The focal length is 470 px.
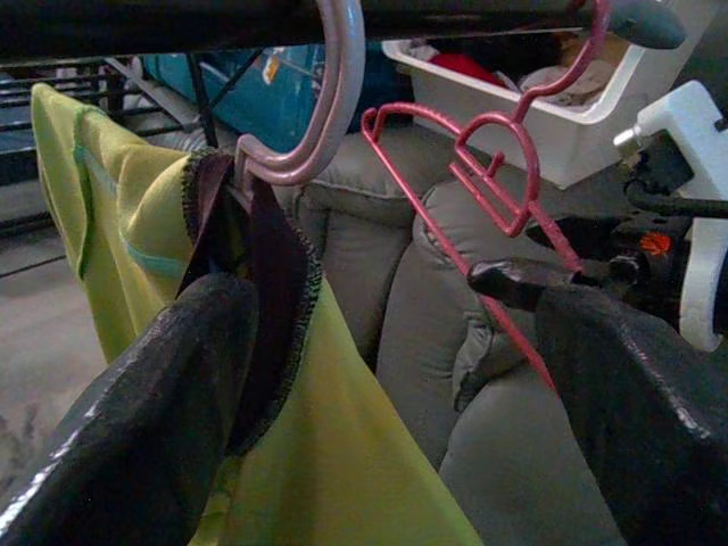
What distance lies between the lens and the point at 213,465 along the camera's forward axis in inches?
3.03

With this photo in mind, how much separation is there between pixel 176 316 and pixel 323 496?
0.096m

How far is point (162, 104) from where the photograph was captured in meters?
0.742

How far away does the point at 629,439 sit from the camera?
2.72 inches

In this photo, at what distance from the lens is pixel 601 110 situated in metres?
0.565

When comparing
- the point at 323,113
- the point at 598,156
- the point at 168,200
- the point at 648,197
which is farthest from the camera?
the point at 598,156

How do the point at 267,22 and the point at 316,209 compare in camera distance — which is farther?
the point at 316,209

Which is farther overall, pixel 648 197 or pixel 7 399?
pixel 7 399

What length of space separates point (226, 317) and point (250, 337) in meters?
0.014

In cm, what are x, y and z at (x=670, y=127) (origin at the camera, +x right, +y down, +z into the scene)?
(12.4, -5.9, 19.0)

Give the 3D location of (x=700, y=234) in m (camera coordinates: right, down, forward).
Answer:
(0.142, -0.016, 0.198)

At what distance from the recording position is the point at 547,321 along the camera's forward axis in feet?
0.319

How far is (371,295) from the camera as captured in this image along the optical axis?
2.453ft

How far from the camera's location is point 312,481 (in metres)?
0.146

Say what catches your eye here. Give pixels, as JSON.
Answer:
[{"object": "pale pink hanger", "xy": [323, 109]}]

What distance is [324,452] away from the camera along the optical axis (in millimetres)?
143

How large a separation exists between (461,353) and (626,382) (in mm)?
566

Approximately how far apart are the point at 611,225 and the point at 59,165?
307 millimetres
